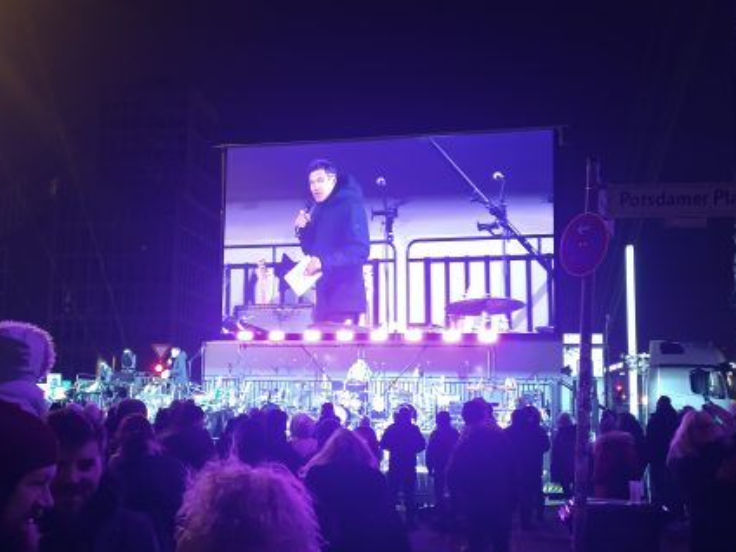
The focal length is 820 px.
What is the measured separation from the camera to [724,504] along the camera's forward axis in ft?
20.6

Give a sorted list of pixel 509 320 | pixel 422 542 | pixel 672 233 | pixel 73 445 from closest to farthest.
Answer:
pixel 73 445, pixel 422 542, pixel 509 320, pixel 672 233

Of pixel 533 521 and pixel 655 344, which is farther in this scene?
pixel 655 344

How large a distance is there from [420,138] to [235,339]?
847 cm

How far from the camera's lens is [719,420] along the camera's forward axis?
24.4 ft

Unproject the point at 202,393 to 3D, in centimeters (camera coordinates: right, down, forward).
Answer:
(-392, 277, 1924)

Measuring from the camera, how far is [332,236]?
24.3m

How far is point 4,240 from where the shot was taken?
69.8m

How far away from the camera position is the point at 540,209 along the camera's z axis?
24426 mm

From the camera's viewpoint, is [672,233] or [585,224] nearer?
[585,224]

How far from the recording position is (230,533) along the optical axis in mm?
2051

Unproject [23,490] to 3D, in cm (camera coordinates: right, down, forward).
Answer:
(-87, 54, 206)

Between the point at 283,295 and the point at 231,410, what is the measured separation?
7.30m

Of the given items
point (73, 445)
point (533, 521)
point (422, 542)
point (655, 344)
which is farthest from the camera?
point (655, 344)

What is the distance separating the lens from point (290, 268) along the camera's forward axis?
24.7 m

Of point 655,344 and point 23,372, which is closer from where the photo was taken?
point 23,372

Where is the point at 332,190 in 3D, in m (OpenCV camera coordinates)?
(-1.08, -2.60, 24.90)

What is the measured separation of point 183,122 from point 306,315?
40258mm

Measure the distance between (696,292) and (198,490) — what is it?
112ft

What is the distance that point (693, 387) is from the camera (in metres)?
17.7

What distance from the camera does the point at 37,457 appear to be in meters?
2.06

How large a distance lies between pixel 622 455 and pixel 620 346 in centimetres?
2552

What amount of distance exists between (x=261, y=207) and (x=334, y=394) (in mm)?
9537
